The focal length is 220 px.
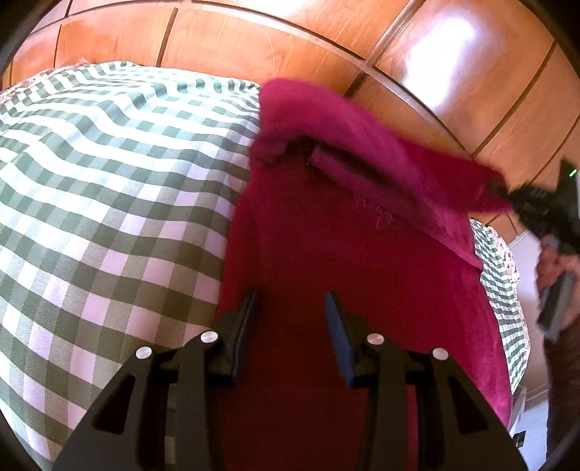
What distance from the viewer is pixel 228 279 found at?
11.7 cm

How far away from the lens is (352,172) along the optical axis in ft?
0.614

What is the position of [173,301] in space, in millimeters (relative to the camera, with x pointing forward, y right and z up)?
(95, -54, -28)

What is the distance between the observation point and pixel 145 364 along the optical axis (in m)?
0.058

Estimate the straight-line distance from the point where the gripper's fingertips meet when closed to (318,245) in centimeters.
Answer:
4.7

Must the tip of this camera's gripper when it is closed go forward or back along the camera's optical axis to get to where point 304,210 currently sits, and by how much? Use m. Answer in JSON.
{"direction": "forward", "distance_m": 0.033}

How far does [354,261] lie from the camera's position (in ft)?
0.535

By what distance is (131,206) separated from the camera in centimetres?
11.4

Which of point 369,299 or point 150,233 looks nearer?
point 150,233

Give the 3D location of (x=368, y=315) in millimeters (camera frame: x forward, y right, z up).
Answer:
(146, 59, -52)

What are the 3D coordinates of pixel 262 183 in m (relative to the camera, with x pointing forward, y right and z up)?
(0.159, -0.017, 0.044)

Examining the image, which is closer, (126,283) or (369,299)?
(126,283)

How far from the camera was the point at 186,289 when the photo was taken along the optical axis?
0.332ft

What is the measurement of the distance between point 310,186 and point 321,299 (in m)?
0.092

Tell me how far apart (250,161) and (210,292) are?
0.372ft

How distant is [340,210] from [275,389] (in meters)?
0.144

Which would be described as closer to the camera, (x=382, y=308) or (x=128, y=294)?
(x=128, y=294)

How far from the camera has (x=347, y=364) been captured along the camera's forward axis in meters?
0.071

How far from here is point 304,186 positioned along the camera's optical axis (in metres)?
0.175

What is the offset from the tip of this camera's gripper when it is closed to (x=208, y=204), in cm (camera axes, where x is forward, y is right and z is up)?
(0.4, -5.0, 5.9)

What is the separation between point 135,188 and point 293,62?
1.230 feet

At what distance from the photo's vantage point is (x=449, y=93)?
308 millimetres

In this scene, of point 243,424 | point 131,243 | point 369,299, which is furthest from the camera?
point 369,299

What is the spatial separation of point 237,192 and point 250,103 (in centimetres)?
17.1

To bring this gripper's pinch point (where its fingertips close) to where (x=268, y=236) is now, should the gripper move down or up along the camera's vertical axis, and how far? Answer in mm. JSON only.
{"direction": "up", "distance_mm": 39}

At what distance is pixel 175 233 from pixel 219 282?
0.037 metres

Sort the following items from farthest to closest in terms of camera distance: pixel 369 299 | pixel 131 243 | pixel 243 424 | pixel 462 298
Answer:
pixel 462 298 → pixel 369 299 → pixel 131 243 → pixel 243 424
